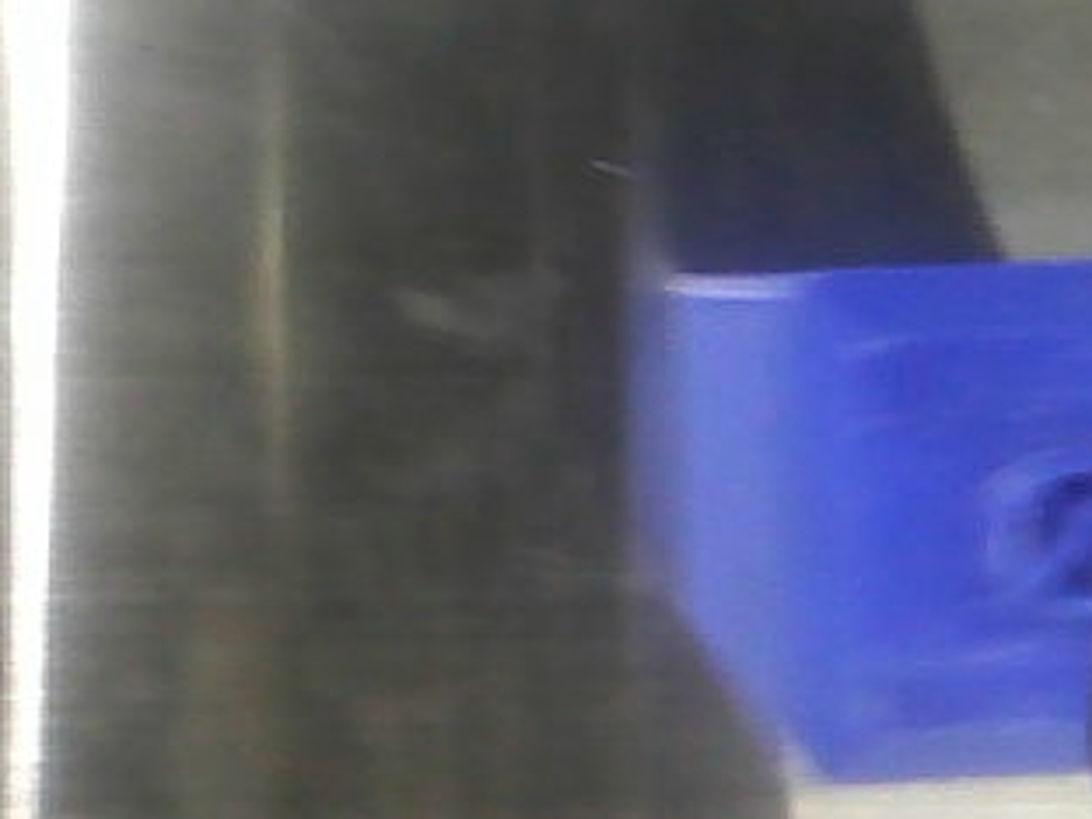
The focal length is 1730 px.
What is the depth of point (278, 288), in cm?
22.7
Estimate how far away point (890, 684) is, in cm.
16.1
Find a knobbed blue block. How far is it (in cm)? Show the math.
Pixel: (897, 463)
Endpoints: (956, 264), (966, 771)
Apparent size = √((966 - 956)² + (771 - 264)²) = 507 px
Actual size ≈ 4.6 cm
Distance from the camera = focal length · actual size / apparent size = 1730 · 4.6 / 507 = 15.7 cm
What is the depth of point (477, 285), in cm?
22.6
